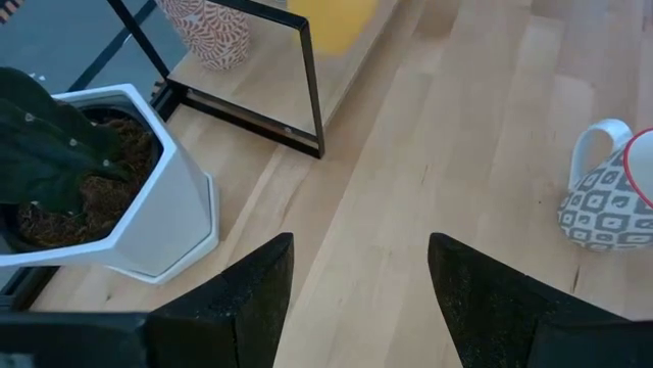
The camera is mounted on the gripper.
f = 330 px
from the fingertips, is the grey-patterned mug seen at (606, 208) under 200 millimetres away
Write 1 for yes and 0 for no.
0

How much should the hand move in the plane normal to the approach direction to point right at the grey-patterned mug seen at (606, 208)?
right by 216 millimetres, then down by 52 millimetres

